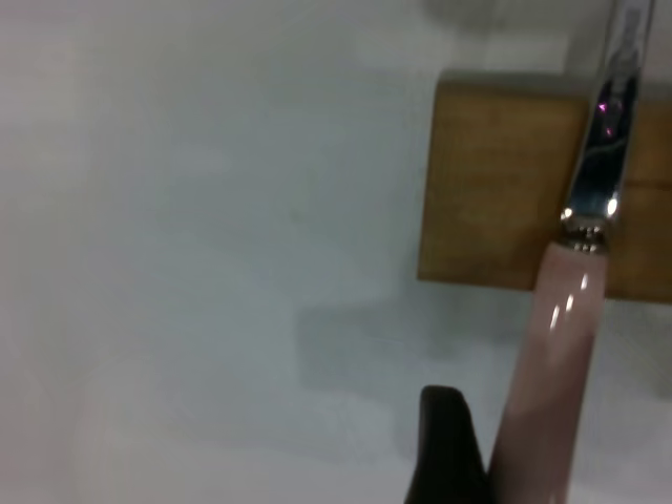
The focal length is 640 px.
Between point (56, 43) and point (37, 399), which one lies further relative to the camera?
point (37, 399)

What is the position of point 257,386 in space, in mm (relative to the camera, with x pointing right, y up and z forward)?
(-18, -32, 158)

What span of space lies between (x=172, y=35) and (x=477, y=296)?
3.41 inches

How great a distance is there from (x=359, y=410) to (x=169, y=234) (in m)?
0.062

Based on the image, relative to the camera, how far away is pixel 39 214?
153 millimetres

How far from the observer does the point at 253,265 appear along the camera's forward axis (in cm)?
14.8

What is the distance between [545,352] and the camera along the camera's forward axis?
0.096 meters

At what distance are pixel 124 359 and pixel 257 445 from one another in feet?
0.132

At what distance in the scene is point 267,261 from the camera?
0.485 ft

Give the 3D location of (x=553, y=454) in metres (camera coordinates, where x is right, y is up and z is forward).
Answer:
(0.033, -0.029, 0.095)

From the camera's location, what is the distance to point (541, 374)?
96 millimetres

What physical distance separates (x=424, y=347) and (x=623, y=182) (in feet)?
0.214

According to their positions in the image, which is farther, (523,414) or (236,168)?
(236,168)

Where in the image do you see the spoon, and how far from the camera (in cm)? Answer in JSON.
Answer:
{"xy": [555, 336], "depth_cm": 9.5}

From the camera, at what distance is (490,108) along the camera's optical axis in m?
0.101

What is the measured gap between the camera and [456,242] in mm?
107

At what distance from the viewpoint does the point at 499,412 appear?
14.9 centimetres

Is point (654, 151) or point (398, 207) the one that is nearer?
point (654, 151)
